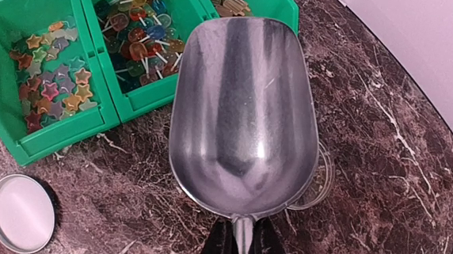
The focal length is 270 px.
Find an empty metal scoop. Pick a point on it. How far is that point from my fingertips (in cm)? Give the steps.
Where the fingertips would meet: at (242, 229), depth ≈ 9.4 cm
Empty metal scoop: at (245, 115), depth ≈ 10.8 cm
Ahead = object depth - fingertip depth = 10.8 - 9.4 = 1.4 cm
Right of the fingertips ≈ 0.1 cm
Down from the fingertips ≈ -4.2 cm
Total distance = sqrt(ahead^2 + right^2 + down^2) = sqrt(1.4^2 + 0.1^2 + (-4.2)^2) = 4.4 cm
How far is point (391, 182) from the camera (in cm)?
37.2
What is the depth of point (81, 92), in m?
0.272
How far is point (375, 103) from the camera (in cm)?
42.1
